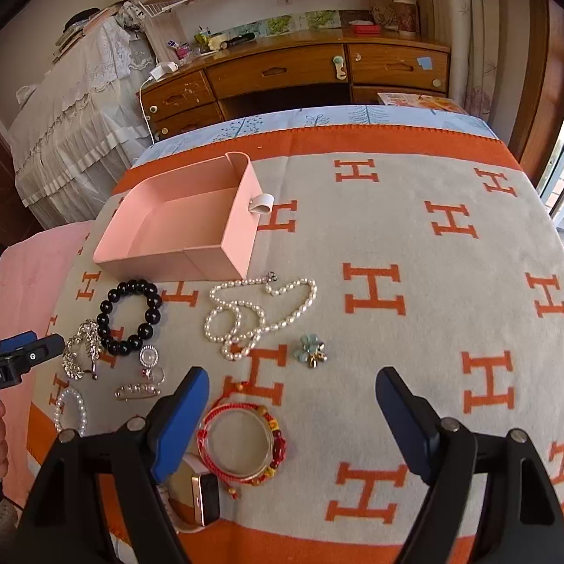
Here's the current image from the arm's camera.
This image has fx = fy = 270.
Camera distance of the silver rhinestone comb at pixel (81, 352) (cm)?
23.3
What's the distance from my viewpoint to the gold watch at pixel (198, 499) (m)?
0.131
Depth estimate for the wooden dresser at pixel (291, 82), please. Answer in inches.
27.0
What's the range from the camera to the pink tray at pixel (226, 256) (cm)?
19.4
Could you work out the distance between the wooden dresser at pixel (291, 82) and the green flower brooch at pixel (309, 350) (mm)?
930
